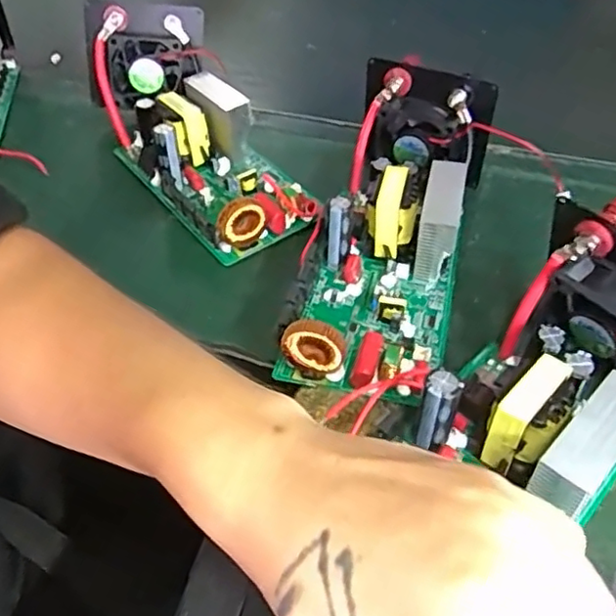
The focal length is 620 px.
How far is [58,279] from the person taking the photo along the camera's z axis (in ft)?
0.991

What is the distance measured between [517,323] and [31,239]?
0.879 ft

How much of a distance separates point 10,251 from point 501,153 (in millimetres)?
400

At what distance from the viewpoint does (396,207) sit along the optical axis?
0.406 metres

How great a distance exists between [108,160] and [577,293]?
401 mm

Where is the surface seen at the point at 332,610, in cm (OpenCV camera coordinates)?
(0.7, 8.7, 17.7)

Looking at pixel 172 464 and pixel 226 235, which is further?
pixel 226 235

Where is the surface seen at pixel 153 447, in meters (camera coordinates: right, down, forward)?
(-0.057, 0.051, 0.225)

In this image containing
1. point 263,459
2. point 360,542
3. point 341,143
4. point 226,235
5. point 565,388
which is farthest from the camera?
point 341,143

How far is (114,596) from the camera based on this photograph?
410 mm

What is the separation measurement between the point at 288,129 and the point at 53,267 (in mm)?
310

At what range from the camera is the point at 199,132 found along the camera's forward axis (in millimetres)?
501

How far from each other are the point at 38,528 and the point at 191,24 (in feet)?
1.370

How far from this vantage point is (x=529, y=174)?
19.84 inches

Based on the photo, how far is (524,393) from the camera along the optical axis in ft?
0.931

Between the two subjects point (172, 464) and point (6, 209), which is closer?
point (172, 464)

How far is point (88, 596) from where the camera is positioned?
1.318ft

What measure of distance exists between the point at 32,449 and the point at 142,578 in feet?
0.421

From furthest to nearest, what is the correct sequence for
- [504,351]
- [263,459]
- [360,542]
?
[504,351] → [263,459] → [360,542]

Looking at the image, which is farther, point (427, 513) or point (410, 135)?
point (410, 135)

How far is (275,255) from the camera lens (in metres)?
0.443

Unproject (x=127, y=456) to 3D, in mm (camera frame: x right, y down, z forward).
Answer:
(-70, 58, 241)

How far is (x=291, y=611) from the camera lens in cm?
18.4
